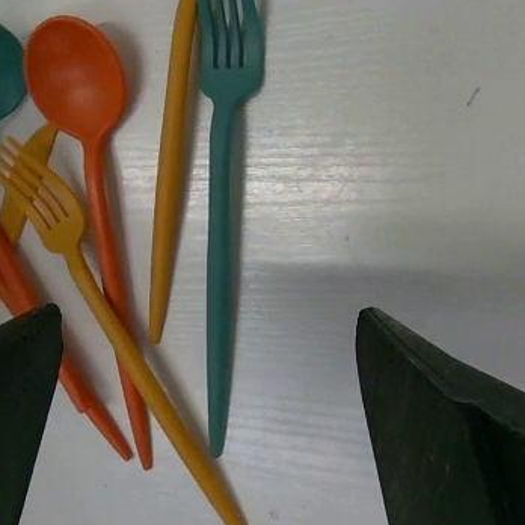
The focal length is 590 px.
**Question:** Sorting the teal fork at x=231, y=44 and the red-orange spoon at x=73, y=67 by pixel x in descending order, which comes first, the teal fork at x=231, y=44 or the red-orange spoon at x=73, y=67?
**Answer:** the teal fork

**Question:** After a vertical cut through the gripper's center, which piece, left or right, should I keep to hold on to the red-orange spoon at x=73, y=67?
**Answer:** left

